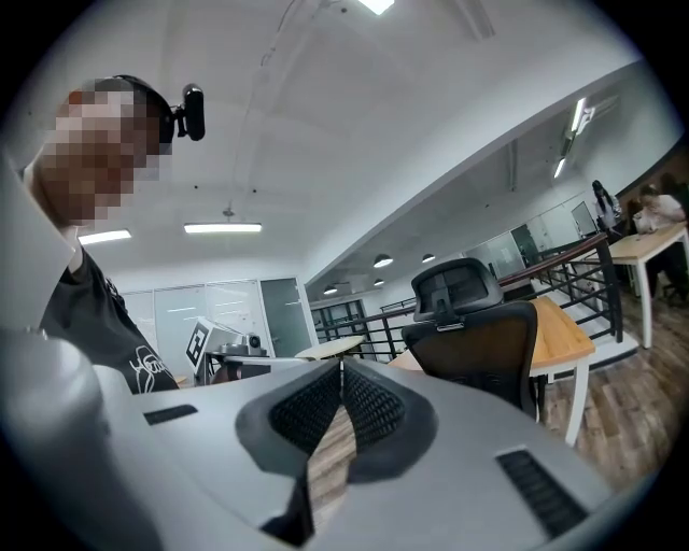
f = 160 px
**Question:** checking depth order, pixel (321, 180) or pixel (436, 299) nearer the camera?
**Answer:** pixel (436, 299)

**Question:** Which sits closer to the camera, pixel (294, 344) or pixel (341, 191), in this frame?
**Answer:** pixel (341, 191)

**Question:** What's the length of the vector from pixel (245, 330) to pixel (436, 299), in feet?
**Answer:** around 11.0 ft

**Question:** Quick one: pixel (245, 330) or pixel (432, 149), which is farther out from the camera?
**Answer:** pixel (245, 330)

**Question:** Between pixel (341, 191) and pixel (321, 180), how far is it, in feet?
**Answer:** around 1.6 ft

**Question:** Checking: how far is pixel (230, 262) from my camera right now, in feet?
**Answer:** around 10.0 ft

